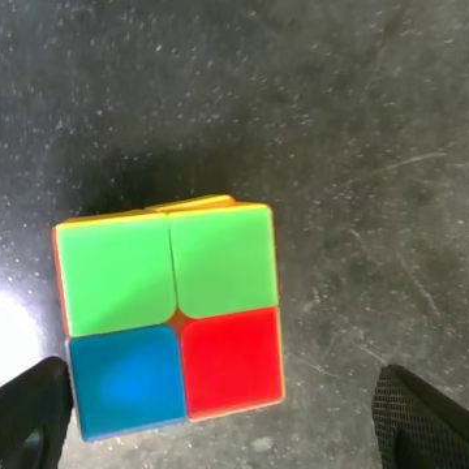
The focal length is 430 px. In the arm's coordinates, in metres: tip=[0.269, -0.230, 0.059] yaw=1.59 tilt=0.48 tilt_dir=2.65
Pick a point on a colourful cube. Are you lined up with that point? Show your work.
Colourful cube: at (167, 313)
Where the gripper would land: (224, 369)
Offset right in the picture ≈ -0.013 m
Offset up in the picture ≈ 0.013 m
Picture right, in the arm's axes = (cos(yaw), sin(yaw)) = (cos(1.59), sin(1.59)) = (-0.019, 1.000)
Picture up, in the arm's axes = (-sin(yaw), cos(yaw)) = (-1.000, -0.019)
Move = offset right × picture right + offset up × picture up = -0.013 × (-0.019, 1.000) + 0.013 × (-1.000, -0.019) = (-0.013, -0.013) m
New position = tip + move = (0.269, -0.230) + (-0.013, -0.013) = (0.256, -0.243) m
Distance to move = √((-0.013)² + (-0.013)²) = 0.018 m
Lined up (within 0.02 m)? 0.018 < 0.02, so yes
